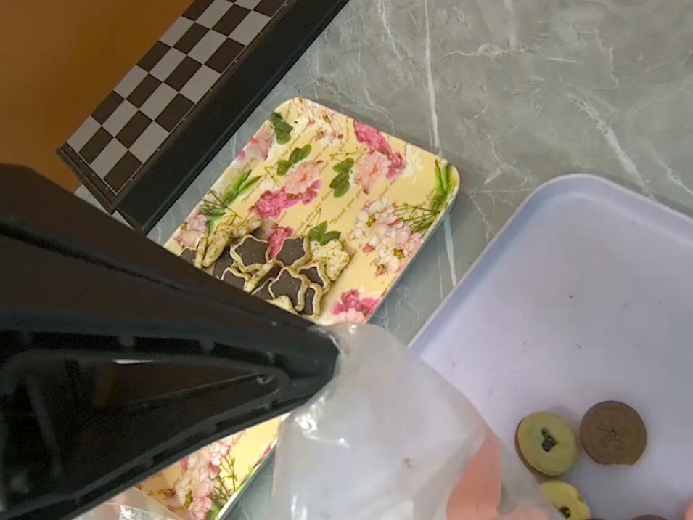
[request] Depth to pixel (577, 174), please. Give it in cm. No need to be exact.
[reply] 31 cm
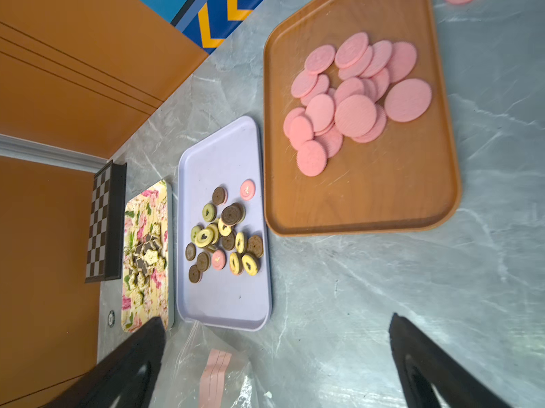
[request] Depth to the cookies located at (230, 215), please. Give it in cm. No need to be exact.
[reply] 36 cm
